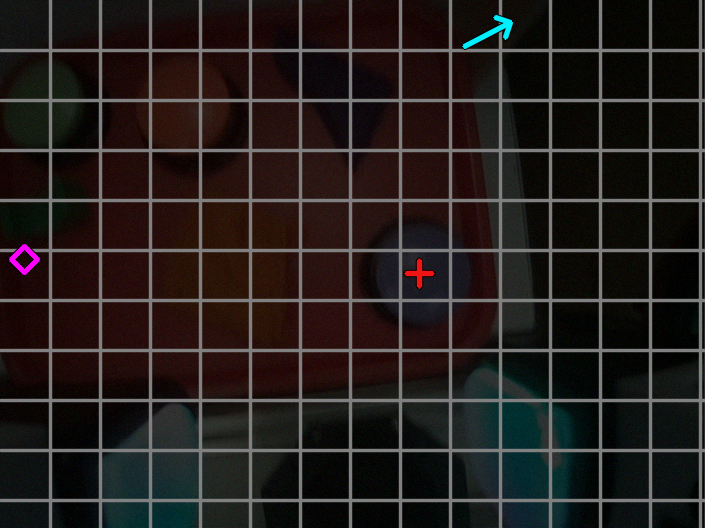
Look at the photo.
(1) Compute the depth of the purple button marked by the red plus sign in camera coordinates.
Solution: Maybe 0.262 m.
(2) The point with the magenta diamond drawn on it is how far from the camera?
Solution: Depth: 0.273 m.
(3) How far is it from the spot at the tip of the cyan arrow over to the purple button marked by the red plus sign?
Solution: Looks like 0.174 m.
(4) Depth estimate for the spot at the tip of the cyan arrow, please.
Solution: Depth: 0.218 m.
